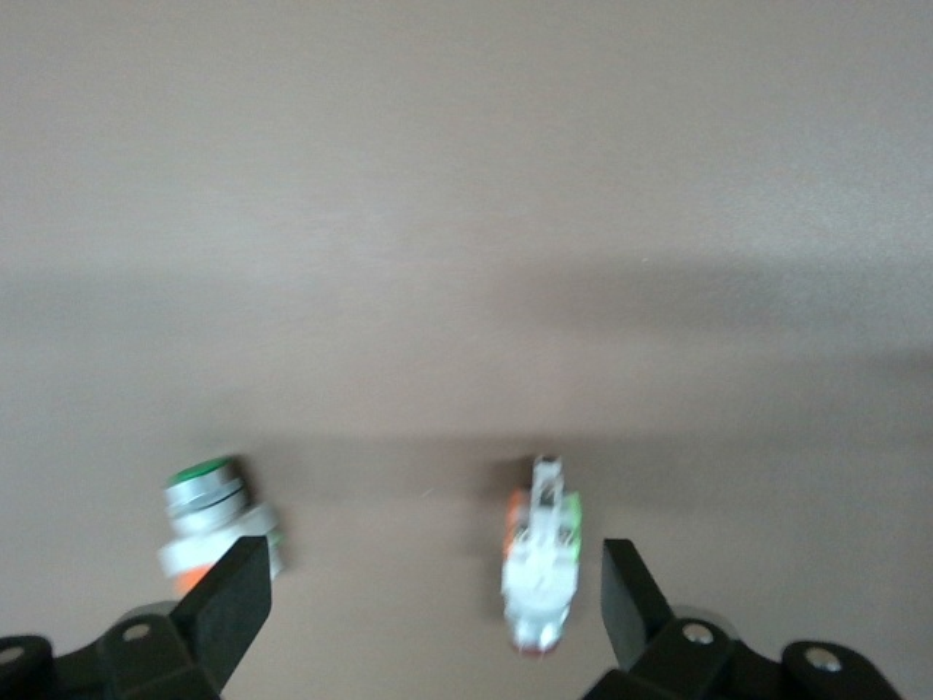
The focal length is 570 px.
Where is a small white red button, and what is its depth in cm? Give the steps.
Position in the image: (538, 563)
Endpoints: (533, 653), (550, 456)
Span in pixels = sqrt((550 - 533)^2 + (653 - 456)^2) = 198 px
Physical span ≈ 8.6 cm
Depth = focal length * physical span / span in pixels = 570 * 8.6 / 198 = 24.8 cm
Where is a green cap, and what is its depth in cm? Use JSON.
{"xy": [198, 471], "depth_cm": 26.3}
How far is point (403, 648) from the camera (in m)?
0.287
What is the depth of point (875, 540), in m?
0.260
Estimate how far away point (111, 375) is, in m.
0.274
